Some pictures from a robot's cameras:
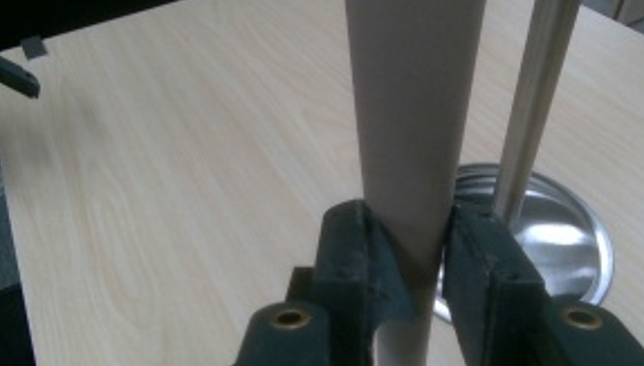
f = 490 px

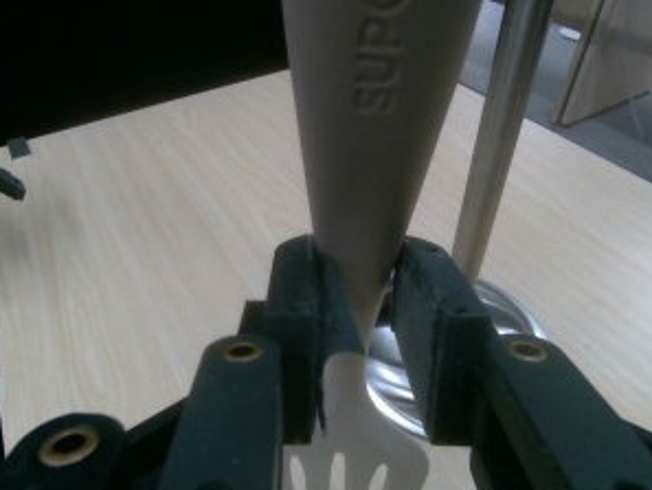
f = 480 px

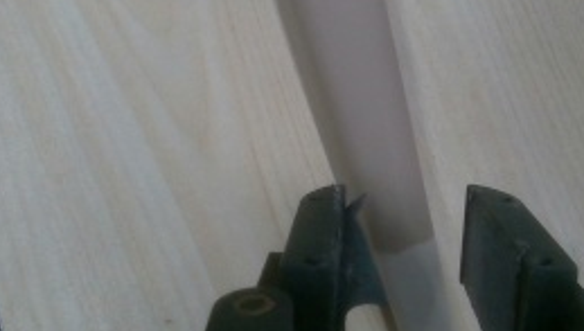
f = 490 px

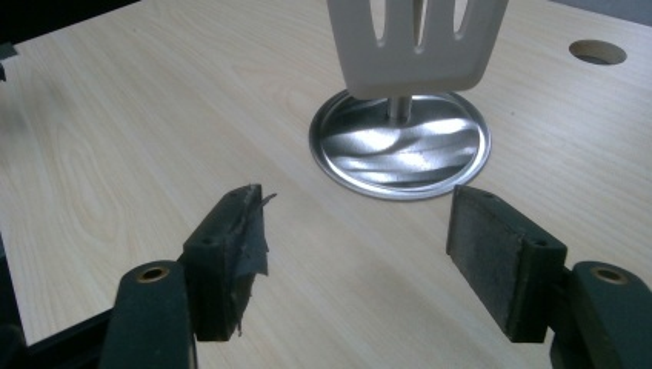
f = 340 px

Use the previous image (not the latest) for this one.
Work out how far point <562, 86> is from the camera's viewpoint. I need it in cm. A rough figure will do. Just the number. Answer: 13
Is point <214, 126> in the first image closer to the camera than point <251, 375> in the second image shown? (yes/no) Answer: no
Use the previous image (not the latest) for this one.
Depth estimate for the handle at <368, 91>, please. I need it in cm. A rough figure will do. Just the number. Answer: 13
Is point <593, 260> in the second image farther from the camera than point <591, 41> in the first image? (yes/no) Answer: no
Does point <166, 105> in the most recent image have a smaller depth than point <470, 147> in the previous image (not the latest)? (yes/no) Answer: no
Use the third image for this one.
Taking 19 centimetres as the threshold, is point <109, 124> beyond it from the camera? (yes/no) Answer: no
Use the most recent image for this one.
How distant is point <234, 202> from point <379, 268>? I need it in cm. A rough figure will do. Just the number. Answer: 14
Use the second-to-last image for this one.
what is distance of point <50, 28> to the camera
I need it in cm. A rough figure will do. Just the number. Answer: 14
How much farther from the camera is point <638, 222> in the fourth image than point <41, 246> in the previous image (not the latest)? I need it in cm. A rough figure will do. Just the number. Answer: 8
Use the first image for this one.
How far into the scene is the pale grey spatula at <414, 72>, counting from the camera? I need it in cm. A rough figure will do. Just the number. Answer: 7
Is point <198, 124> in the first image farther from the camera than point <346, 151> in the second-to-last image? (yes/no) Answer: yes
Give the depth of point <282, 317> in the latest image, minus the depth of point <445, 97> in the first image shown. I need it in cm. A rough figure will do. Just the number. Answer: 12
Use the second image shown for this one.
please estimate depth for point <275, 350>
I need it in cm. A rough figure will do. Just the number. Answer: 7
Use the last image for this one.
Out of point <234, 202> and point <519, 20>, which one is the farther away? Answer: point <519, 20>
